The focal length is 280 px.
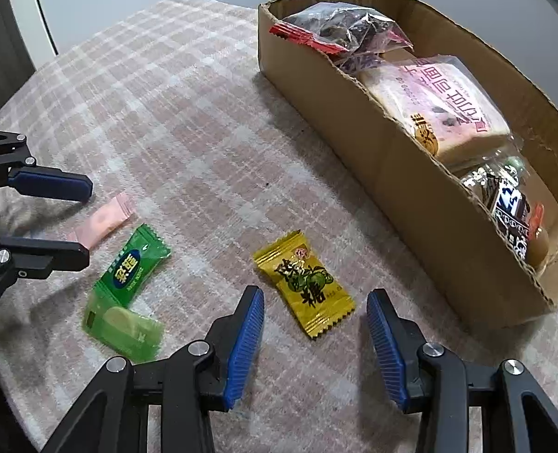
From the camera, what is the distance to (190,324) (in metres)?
0.126

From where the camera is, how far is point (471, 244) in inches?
3.75

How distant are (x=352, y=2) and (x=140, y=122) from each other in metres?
0.205

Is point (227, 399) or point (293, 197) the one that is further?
point (293, 197)

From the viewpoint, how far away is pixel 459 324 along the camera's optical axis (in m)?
0.125

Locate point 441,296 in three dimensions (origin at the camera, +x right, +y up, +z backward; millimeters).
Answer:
(86, -39, -132)

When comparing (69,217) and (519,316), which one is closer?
(519,316)

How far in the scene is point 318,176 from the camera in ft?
0.543

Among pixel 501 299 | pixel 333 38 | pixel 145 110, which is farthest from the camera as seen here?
pixel 145 110

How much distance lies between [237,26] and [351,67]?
18.6 centimetres

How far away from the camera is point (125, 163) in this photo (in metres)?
0.170

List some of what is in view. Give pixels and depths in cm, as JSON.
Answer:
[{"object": "cardboard box", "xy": [427, 203], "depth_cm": 11.1}, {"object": "yellow candy", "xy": [304, 284], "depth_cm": 12.8}]

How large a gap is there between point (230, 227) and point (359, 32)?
128 mm

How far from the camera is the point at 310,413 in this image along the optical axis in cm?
10.8

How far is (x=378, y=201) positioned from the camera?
15.0 centimetres

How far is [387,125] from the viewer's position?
108 millimetres

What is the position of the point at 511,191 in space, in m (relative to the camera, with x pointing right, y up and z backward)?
(0.138, 0.021, -0.128)

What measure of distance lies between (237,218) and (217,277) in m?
0.034
